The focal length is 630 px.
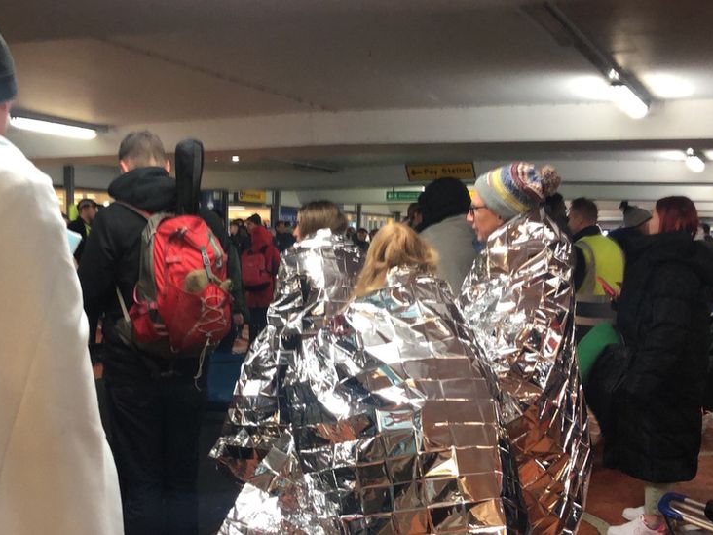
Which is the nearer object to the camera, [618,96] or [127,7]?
[127,7]

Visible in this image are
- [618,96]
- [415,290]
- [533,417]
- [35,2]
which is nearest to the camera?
[415,290]

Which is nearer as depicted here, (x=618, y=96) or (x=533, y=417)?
(x=533, y=417)

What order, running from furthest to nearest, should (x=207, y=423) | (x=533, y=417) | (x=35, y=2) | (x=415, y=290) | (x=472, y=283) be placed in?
(x=207, y=423) > (x=35, y=2) > (x=472, y=283) > (x=533, y=417) > (x=415, y=290)

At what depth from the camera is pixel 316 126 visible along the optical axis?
692 centimetres

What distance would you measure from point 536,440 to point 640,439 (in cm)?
142

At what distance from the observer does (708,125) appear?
575cm

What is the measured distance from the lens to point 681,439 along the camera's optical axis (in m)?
2.87

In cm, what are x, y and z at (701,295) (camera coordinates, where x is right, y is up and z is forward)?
(149, -12, 281)

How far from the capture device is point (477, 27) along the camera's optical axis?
3.65m

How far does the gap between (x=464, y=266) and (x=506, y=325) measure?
29.7 inches

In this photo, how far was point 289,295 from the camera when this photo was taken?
7.96 ft

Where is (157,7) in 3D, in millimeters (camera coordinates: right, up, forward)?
(-856, 1116, 2671)

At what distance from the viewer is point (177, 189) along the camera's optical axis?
2.27m

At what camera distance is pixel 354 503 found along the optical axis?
134 centimetres

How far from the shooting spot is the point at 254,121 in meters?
7.26

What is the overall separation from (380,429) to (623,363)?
203 cm

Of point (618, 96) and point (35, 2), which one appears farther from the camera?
point (618, 96)

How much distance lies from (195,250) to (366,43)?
93.7 inches

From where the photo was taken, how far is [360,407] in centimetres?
135

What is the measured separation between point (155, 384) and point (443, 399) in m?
1.29

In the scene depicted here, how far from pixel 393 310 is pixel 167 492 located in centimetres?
142

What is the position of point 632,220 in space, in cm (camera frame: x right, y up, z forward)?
(180, 31, 423)
